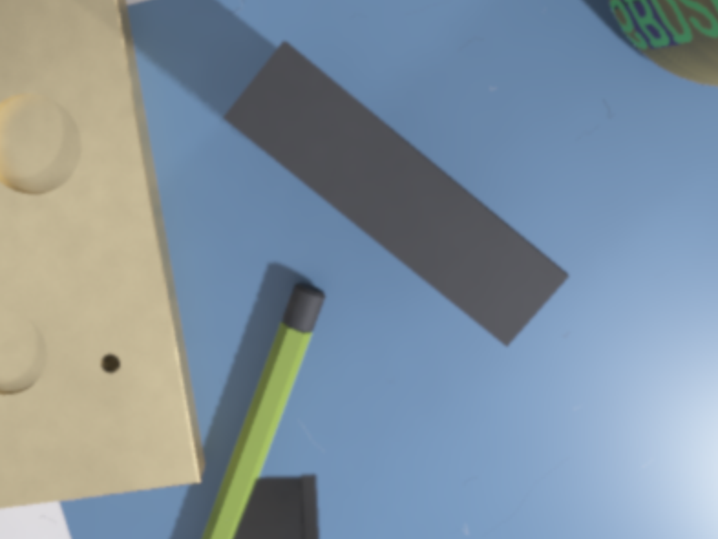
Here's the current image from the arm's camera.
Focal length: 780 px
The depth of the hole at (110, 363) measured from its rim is 1.1 centimetres.
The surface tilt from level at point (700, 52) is 90 degrees.
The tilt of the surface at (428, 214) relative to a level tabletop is 0 degrees.
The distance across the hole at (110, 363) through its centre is 0.6 centimetres.
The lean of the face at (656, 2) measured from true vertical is 0 degrees.
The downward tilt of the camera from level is 77 degrees.
